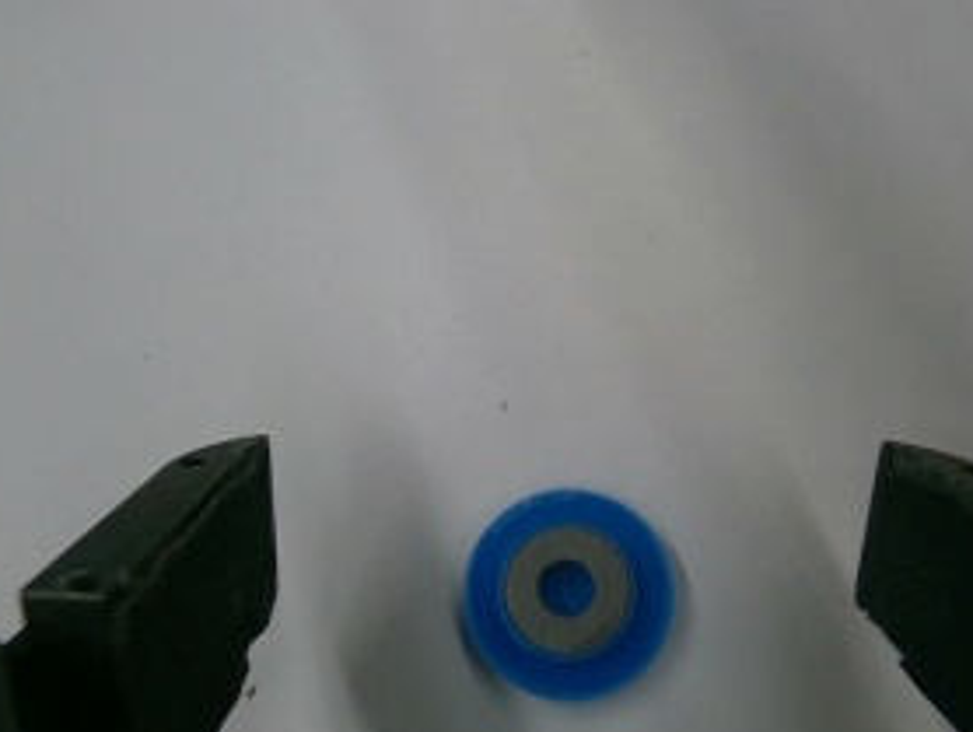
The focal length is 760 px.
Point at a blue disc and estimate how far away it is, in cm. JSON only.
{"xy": [582, 670], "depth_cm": 10.8}
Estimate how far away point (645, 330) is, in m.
0.13
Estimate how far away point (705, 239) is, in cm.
13.2
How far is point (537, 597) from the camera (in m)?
0.11
